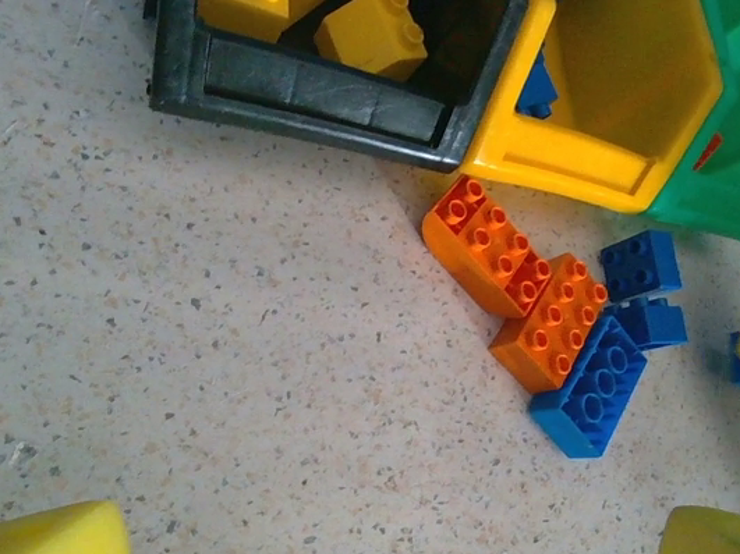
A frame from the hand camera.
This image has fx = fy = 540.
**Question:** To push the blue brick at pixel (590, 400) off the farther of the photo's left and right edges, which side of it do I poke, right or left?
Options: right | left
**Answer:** right

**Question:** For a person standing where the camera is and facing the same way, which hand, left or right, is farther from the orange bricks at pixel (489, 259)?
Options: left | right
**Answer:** left

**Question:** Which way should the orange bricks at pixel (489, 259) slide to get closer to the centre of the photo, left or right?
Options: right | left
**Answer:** left

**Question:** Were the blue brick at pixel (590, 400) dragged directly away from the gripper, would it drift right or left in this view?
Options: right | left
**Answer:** right

